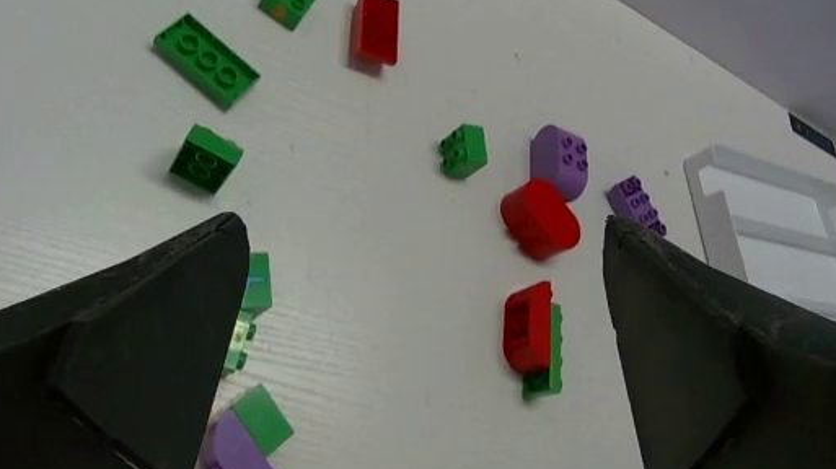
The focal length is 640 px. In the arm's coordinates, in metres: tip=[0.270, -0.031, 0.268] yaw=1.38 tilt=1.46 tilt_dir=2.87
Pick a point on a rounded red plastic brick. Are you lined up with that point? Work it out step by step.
Rounded red plastic brick: pixel (540, 217)
Going straight down, the gripper lands at: (161, 403)
Error right in the image ≈ 0.238 m
Error up in the image ≈ 0.157 m
Image right, in the arm's axes = (cos(yaw), sin(yaw)) = (cos(1.38), sin(1.38)) = (0.190, 0.982)
Image up, in the arm's axes = (-sin(yaw), cos(yaw)) = (-0.982, 0.190)
Move = error right · image right + error up · image up = 0.238 · (0.190, 0.982) + 0.157 · (-0.982, 0.190) = (-0.109, 0.264) m
New position = tip + move = (0.270, -0.031) + (-0.109, 0.264) = (0.161, 0.233) m
Length of the move = √((-0.109)² + 0.264²) = 0.286 m
Lined up (within 0.02 m)? 0.286 ≥ 0.02, so no
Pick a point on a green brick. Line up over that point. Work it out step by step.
Green brick: pixel (188, 46)
Going straight down, the gripper lands at: (161, 403)
Error right in the image ≈ -0.036 m, ignoring height (the point only appears right of the landing spot because of the viewpoint)
Error up in the image ≈ 0.218 m
Image right, in the arm's axes = (cos(yaw), sin(yaw)) = (cos(1.38), sin(1.38)) = (0.190, 0.982)
Image up, in the arm's axes = (-sin(yaw), cos(yaw)) = (-0.982, 0.190)
Move = error right · image right + error up · image up = -0.036 · (0.190, 0.982) + 0.218 · (-0.982, 0.190) = (-0.221, 0.006) m
New position = tip + move = (0.270, -0.031) + (-0.221, 0.006) = (0.049, -0.025) m
Length of the move = √((-0.221)² + 0.006²) = 0.221 m
Already lined up (within 0.02 m)? 0.221 ≥ 0.02, so no
